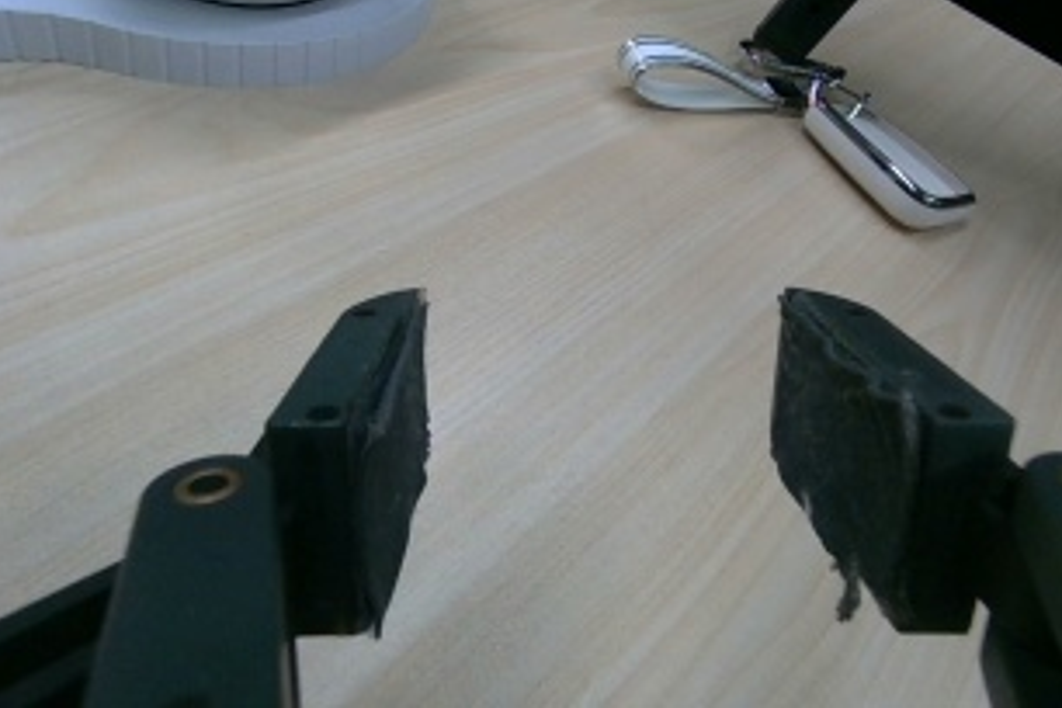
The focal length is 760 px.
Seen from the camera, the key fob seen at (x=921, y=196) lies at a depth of 28 centimetres.
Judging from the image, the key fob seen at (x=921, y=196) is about 7 centimetres long.
